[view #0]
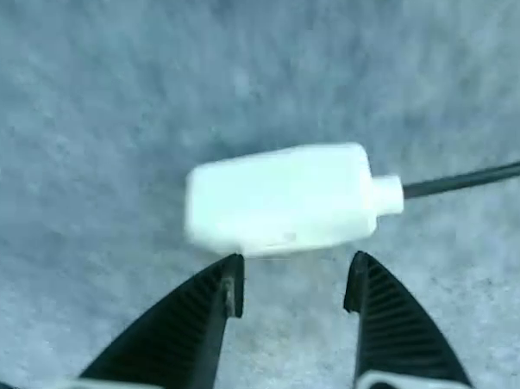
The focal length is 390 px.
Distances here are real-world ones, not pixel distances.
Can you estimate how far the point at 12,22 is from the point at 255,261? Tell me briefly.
9.6 cm or so.

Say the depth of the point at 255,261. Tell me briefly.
Estimated at 13.5 cm.

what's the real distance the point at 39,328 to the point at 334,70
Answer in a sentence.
I'd say 15.8 cm.

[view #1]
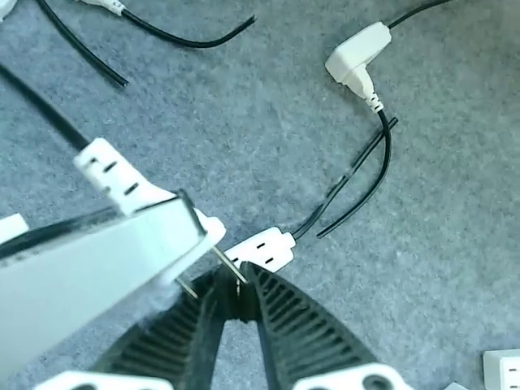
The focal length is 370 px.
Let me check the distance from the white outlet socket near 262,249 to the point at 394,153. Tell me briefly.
Just about 13.3 cm.

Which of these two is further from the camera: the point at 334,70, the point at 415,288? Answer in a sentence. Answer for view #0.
I think the point at 415,288.

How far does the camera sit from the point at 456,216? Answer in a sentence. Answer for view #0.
That's 11.9 cm.

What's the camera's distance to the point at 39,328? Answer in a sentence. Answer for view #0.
The point at 39,328 sits about 16.7 cm away.

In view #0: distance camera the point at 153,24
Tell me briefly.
Looks like 9.4 cm.

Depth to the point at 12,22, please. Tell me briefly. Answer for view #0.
Depth: 9.6 cm.

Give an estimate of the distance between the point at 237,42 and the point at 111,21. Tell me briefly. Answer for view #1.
Just about 9.7 cm.

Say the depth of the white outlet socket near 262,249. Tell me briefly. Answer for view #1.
Estimated at 26.1 cm.

